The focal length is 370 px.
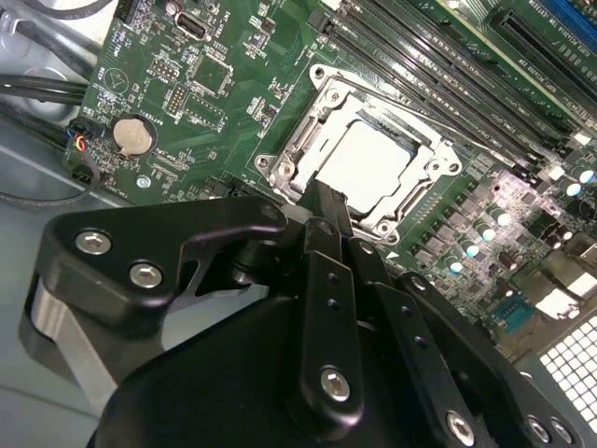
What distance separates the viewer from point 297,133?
0.200m

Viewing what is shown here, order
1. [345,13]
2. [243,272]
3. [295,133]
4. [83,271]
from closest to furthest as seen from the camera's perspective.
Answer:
[83,271] < [243,272] < [345,13] < [295,133]

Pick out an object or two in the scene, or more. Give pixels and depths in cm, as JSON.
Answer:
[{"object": "metal-framed socket", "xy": [291, 154], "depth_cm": 20.5}, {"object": "cpu", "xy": [378, 159], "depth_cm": 20.4}]

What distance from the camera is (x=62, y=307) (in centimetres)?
6.8

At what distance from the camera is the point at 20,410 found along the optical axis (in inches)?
4.45

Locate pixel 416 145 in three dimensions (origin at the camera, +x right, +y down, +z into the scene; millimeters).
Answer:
(66, -43, 204)

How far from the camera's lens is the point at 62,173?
0.207 meters

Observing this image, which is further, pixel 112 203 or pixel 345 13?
pixel 112 203

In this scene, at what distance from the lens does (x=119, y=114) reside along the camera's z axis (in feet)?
0.648

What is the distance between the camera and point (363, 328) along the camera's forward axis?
0.302ft

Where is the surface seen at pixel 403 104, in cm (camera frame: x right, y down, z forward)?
(5.7, -6.3, 19.7)

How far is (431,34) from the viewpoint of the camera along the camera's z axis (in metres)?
0.179

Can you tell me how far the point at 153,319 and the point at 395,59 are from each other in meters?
0.172

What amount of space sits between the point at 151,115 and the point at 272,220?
12.7cm

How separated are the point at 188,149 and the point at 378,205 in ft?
0.373

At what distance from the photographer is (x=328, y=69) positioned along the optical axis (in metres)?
0.188

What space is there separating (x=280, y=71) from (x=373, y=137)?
60 millimetres

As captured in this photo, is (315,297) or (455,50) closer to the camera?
(315,297)
